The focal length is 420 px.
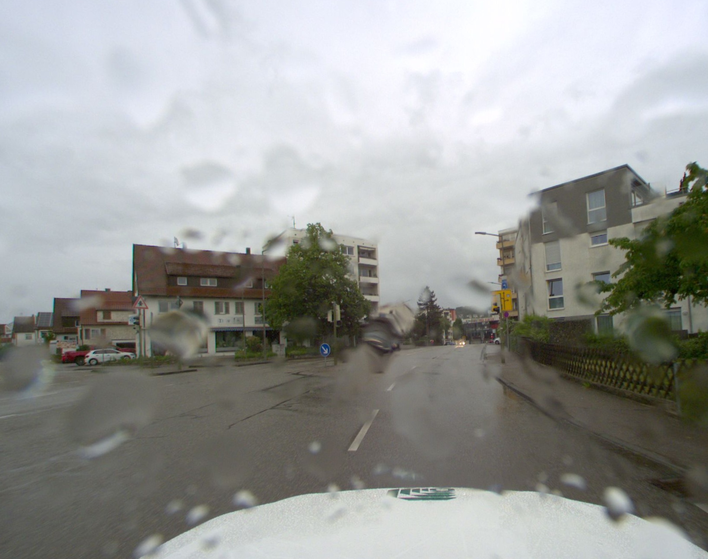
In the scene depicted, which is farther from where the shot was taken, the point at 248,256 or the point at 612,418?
the point at 248,256

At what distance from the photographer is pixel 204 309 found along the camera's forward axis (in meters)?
48.5

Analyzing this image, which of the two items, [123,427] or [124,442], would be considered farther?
[123,427]

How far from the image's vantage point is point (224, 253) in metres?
55.0

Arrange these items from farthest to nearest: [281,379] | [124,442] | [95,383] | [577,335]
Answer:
[95,383], [577,335], [281,379], [124,442]

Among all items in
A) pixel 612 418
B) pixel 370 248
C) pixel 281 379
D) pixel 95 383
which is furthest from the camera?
pixel 370 248

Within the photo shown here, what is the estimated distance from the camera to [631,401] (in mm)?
6876

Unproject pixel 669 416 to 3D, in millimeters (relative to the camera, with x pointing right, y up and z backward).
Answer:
(5014, -2120, -5786)

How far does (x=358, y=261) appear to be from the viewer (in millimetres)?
63167

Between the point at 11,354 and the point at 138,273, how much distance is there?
2381 inches

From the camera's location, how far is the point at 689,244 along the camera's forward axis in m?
8.62

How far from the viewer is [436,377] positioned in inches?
548

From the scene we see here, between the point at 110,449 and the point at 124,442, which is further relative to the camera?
the point at 124,442

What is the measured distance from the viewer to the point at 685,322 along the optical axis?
22.6m

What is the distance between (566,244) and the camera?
28970mm

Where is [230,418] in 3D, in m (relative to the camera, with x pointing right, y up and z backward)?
(-2.30, -2.65, -8.16)

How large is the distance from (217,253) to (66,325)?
41.8m

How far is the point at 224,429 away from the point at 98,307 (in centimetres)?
6696

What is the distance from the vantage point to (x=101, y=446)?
21.6ft

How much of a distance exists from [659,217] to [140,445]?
1163cm

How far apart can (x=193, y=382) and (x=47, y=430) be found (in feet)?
29.7

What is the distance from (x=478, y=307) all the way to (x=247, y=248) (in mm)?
36179

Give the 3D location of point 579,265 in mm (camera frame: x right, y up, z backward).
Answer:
(15897, 985, -27665)
